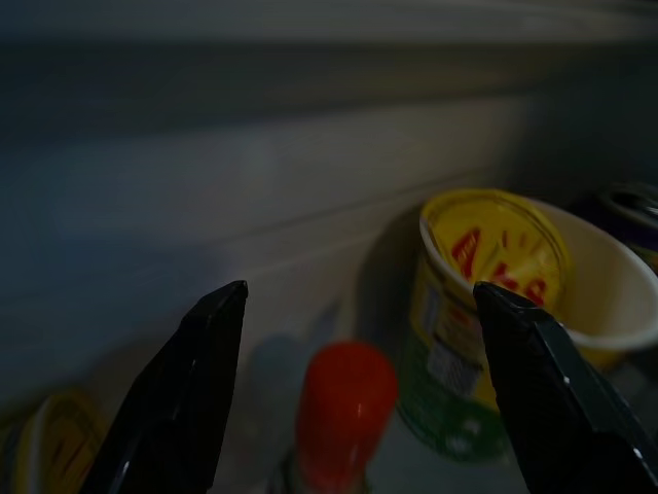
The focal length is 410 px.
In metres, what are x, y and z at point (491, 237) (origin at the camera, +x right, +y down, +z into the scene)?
(0.090, -0.006, 0.231)

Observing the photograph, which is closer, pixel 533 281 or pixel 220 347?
pixel 220 347

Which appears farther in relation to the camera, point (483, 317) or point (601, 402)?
point (483, 317)

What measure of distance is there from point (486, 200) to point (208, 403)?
0.21m

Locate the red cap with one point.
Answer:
[344,401]

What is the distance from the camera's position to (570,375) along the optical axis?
6.9cm

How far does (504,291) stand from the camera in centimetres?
10.0

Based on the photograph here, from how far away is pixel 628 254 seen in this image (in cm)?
22.3

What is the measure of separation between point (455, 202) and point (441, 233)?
0.03m

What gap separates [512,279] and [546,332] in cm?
15.5

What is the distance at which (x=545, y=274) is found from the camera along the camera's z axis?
22.8cm

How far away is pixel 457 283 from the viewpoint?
0.20m

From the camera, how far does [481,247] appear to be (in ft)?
0.74

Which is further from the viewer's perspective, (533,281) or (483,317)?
(533,281)

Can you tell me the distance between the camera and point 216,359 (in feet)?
0.27

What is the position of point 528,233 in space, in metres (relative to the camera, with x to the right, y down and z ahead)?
(0.113, -0.008, 0.235)

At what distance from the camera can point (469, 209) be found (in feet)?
0.77
